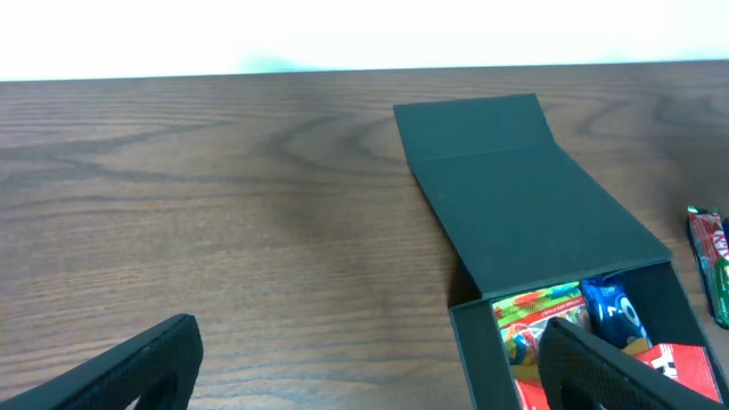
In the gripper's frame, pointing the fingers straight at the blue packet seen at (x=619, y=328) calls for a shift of 9.5 inches to the right and 7.4 inches down.
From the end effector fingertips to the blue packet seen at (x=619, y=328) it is 14.2 inches.
